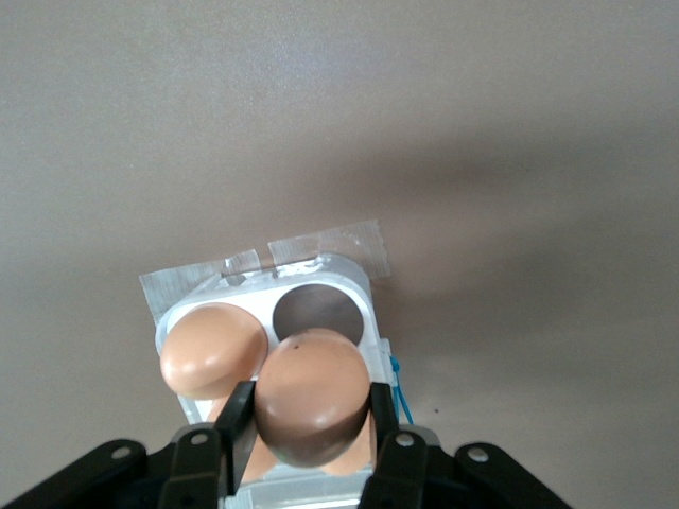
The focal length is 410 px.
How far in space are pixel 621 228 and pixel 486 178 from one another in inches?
2.74

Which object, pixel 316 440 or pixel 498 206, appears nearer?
pixel 316 440

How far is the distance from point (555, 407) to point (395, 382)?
0.10 meters

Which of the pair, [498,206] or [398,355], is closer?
[498,206]

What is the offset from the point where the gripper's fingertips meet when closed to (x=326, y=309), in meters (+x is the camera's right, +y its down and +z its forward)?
(0.004, -0.036, 0.020)

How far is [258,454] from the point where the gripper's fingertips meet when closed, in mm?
38

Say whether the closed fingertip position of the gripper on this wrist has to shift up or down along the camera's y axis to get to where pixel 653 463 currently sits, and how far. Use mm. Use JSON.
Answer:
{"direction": "down", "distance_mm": 60}

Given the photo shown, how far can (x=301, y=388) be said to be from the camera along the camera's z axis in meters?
0.14

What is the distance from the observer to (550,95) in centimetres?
17.7

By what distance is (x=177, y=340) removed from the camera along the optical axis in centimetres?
16.9

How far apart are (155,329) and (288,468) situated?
104 mm

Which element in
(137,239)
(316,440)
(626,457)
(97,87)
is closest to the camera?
(316,440)

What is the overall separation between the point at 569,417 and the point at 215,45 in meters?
0.26

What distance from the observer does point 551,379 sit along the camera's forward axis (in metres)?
0.22

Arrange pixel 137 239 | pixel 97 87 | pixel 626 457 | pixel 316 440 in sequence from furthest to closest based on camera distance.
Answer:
pixel 626 457 → pixel 137 239 → pixel 97 87 → pixel 316 440

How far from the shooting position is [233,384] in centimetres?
17.2

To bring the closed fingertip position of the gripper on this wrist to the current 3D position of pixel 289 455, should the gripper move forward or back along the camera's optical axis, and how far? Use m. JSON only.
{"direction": "back", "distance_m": 0.025}

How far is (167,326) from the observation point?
181 mm

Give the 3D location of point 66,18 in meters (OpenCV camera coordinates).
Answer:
(-0.122, -0.105, 0.180)

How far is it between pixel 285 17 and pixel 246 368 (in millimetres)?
151

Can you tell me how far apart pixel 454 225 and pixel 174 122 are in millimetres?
141

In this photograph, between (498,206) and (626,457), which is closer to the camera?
(498,206)

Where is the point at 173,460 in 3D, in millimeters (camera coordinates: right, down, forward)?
(-45, 54, 107)

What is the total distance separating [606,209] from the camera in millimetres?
191

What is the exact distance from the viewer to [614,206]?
190mm

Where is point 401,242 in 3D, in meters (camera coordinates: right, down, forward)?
(0.029, -0.007, 0.203)

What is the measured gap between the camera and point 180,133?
7.59 inches
